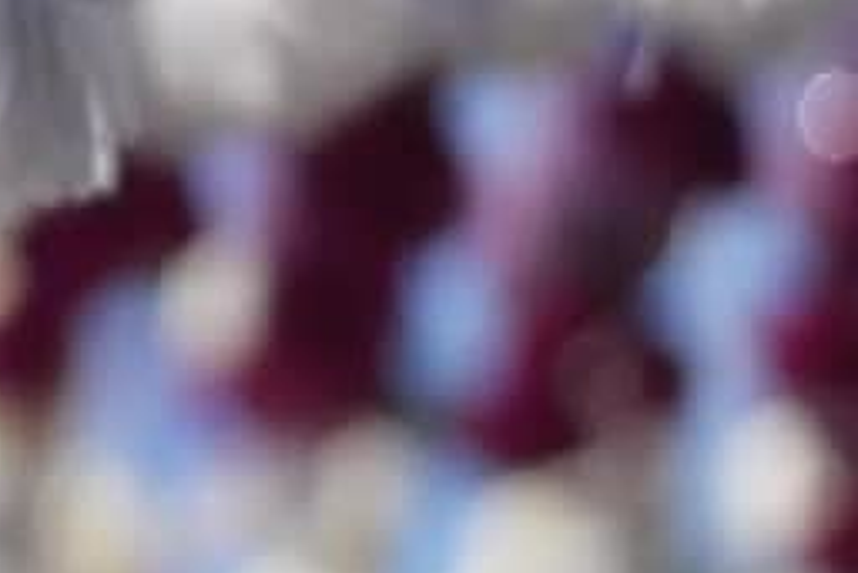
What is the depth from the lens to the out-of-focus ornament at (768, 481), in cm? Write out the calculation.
Edges: (777, 397), (777, 562)
True size across the line of sight ≈ 3.5 cm
Size in the image = 562 - 397 = 165 px
Focal length ≈ 6990 px
Distance = focal length · true size / size in the image = 6990 · 3.5 / 165 = 148.3 cm
